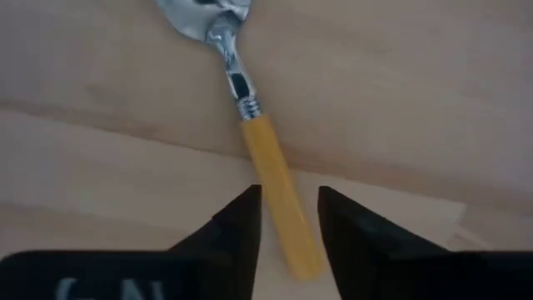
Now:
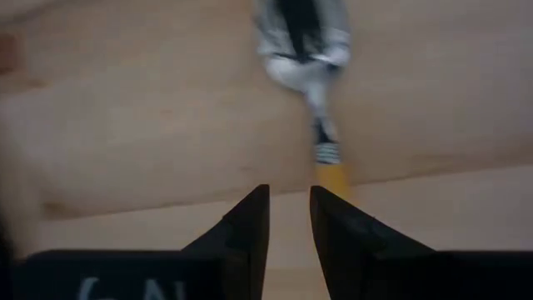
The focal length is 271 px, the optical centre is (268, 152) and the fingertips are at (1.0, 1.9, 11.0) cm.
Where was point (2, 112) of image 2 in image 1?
out of view
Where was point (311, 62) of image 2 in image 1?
[210, 4]
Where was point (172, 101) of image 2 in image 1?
out of view
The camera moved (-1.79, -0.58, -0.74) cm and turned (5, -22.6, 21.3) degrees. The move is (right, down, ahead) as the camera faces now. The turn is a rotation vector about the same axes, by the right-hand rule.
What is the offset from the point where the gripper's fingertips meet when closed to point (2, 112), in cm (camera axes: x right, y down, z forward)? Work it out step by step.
Match in image 1: out of view, so can't triangulate
Estimated depth ≈ 17.0 cm
Right of the camera ≈ -17.0 cm
Down from the camera ≈ -2.5 cm
Offset = (right, down, depth) - fingertips = (-17.0, -2.5, 17.0) - (1.0, 1.9, 11.0) = (-18.0, -4.4, 6.0) cm
Between the fingers? no
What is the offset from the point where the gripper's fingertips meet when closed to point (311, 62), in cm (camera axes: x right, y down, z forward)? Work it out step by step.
Match in image 1: (210, 4)
Lens distortion: small
Corrected for the turn = (210, 4) rotated by (-5, 22.6, -21.3) degrees = (274, 48)
Disparity in x = 274 - 311 = -37 px
Pixels from centre = 274 - 268 = 6 px
Depth = (focal length · move right - pixels from centre · move ahead) / disparity = (271 · (-1.79) - 6 · (-0.74)) / (-37) = (-485.09 - (-4.44)) / (-37) = -480.65 / (-37) = 13.0 cm
Right of the camera = (x - centre x) · depth / focal length = (311 - 268) · 13.0 / 271 = 2.1 cm
Down from the camera = (y - centre y) · depth / focal length = (62 - 152) · 13.0 / 271 = -4.3 cm
Offset = (right, down, depth) - fingertips = (2.1, -4.3, 13.0) - (1.0, 1.9, 11.0) = (1.1, -6.2, 2.0) cm
Between the fingers? no
